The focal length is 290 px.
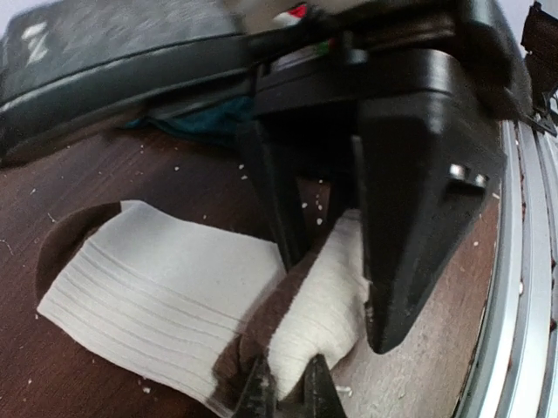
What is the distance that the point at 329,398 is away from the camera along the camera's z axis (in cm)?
6.6

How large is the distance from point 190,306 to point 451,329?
0.12m

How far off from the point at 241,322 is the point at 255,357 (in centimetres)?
3.0

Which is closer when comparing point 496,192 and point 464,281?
point 464,281

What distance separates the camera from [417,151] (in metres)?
0.05

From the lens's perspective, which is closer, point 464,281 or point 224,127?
point 464,281

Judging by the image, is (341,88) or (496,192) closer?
(341,88)

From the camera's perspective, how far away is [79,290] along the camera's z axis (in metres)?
0.12

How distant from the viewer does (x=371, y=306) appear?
7.9cm

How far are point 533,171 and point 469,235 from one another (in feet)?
0.45

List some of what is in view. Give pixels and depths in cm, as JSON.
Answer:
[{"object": "cream-and-brown sock", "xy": [166, 287], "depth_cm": 12.5}, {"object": "wooden table", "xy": [52, 183], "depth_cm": 16.3}]

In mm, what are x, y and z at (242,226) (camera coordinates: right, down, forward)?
(-23, 5, 151)

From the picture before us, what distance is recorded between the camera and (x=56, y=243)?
0.434 feet

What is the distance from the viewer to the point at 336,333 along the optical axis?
0.09m

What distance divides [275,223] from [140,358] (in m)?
0.08

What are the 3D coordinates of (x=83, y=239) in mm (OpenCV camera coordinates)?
(-113, 12, 136)

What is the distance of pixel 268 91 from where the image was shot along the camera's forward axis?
0.300 ft

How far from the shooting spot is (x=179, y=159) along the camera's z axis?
0.18m
